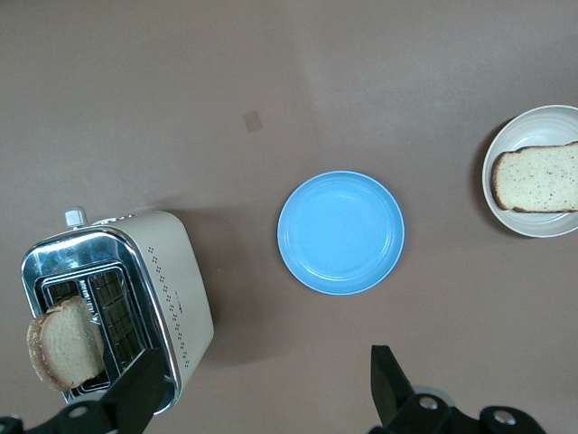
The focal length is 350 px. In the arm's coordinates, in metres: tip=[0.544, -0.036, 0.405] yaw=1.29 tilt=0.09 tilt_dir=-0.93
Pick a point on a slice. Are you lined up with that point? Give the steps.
Slice: at (65, 344)
Going straight down, the gripper lands at: (298, 220)
Gap right in the image ≈ -0.262 m
Gap up in the image ≈ -0.111 m
Image right, in the arm's axes = (cos(yaw), sin(yaw)) = (cos(1.29), sin(1.29)) = (0.277, 0.961)
Image up, in the arm's axes = (-sin(yaw), cos(yaw)) = (-0.961, 0.277)
Move = gap right × image right + gap up × image up = -0.262 × (0.277, 0.961) + (-0.111) × (-0.961, 0.277) = (0.034, -0.283) m
New position = tip + move = (0.544, -0.036) + (0.034, -0.283) = (0.578, -0.319) m
Length of the move = √(0.034² + (-0.283)²) = 0.285 m
Lined up (within 0.02 m)? 0.285 ≥ 0.02, so no
